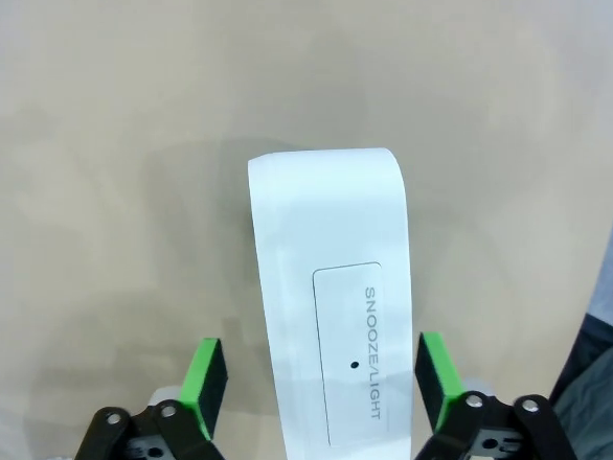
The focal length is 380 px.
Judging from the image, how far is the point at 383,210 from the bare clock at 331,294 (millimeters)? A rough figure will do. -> 29 mm
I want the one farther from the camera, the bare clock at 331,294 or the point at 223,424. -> the point at 223,424
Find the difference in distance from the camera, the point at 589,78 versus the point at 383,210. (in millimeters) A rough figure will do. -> 70 mm
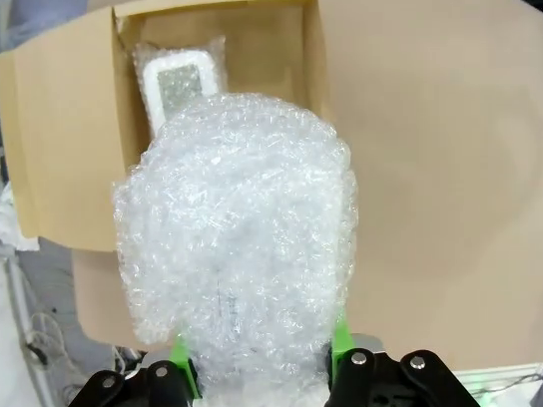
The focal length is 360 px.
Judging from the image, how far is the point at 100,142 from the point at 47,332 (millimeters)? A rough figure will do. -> 1685 mm
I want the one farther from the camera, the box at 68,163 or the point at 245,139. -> the box at 68,163
